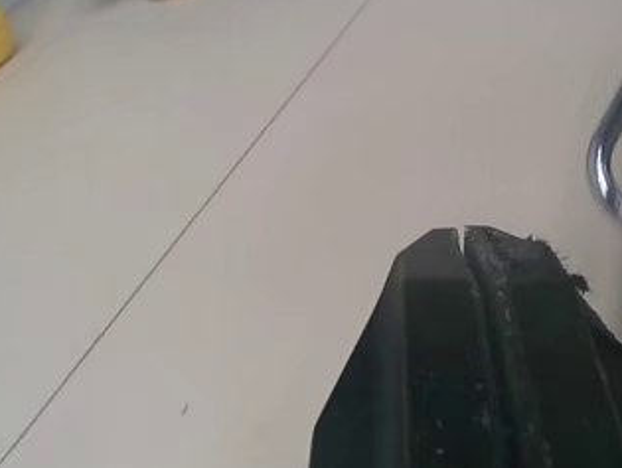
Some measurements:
(1) I'm trying to figure out how much farther back the surface at [22, 50] is than the surface at [156, 326]. Any idea?
Solution: 13.3 in
(2) I'm trying to figure out how much farther back the surface at [235, 204] is than the surface at [409, 358]. Any idea?
Solution: 12.6 in
(3) How far is the surface at [358, 411] from the surface at [549, 261]?
Solution: 1.1 in
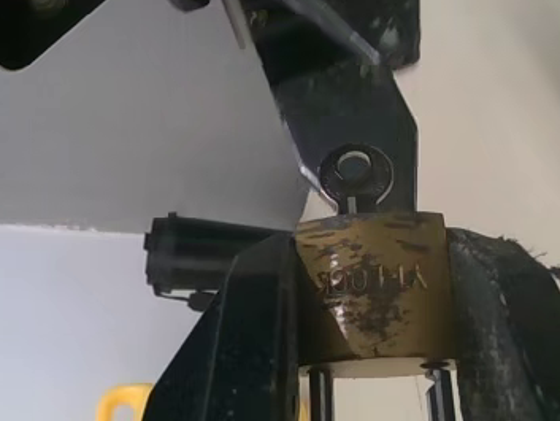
(4) I'm trying to figure out how much farther back the surface at [313, 142] is than the surface at [451, 355]. Any idea?
Solution: 0.8 in
(5) I'm trying to figure out how much farther back the surface at [43, 218] is than the surface at [362, 291]. Any idea?
Solution: 33.1 in
(6) How far is the brass padlock at [370, 294] from the surface at [319, 80]?
Solution: 1.6 in
